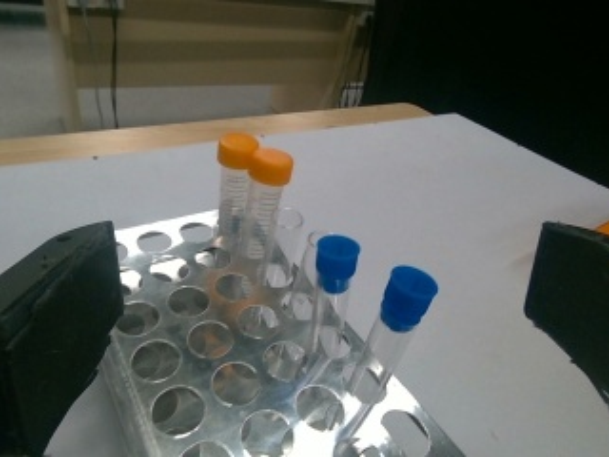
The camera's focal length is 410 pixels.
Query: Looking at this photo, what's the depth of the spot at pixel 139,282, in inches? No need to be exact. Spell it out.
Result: seven inches
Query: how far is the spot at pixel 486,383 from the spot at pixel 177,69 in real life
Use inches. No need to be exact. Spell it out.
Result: sixty-three inches
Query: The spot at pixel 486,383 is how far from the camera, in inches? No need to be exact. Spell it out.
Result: eleven inches
